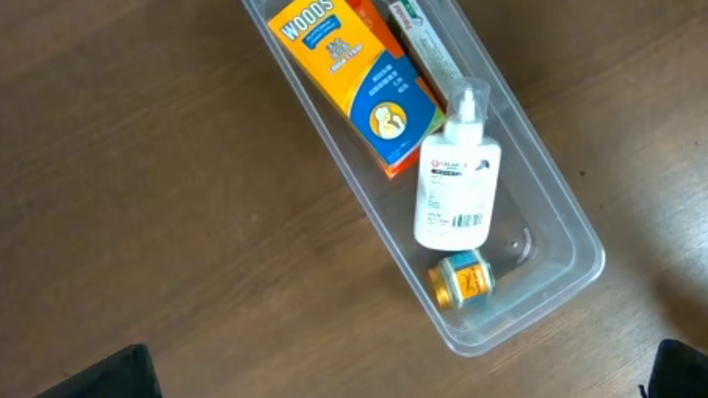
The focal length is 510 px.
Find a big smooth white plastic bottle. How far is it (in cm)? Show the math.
Location: (461, 152)
Edges: (448, 249), (470, 78)
Apparent size = √((470 − 448)² + (249 − 78)²) = 172 px
Physical size ≈ 13.9 cm
Depth = focal length × physical size ÷ apparent size = 510 × 13.9 ÷ 172 = 41.2 cm
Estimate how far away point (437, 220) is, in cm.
41.2
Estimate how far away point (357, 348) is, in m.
0.45
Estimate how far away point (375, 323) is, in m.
0.45
